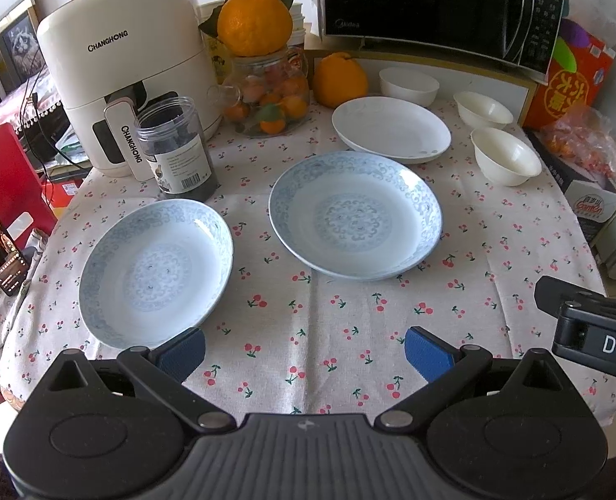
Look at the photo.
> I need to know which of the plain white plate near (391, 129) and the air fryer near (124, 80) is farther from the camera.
plain white plate
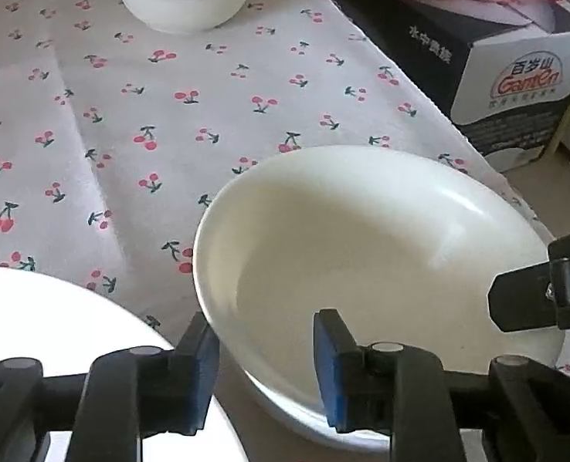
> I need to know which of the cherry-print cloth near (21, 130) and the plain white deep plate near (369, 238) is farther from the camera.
cherry-print cloth
